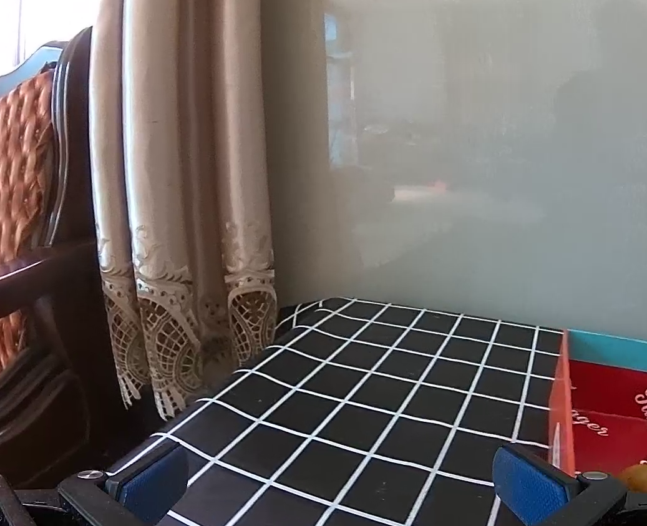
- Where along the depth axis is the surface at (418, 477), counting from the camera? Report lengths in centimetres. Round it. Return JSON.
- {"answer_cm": 23}
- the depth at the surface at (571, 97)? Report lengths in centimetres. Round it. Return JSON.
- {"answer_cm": 40}
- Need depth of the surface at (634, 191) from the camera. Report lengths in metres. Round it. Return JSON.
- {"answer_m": 0.39}
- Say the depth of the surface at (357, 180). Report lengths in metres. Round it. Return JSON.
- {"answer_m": 0.53}
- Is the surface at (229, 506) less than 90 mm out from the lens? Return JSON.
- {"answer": false}
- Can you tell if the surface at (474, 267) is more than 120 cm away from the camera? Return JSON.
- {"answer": false}
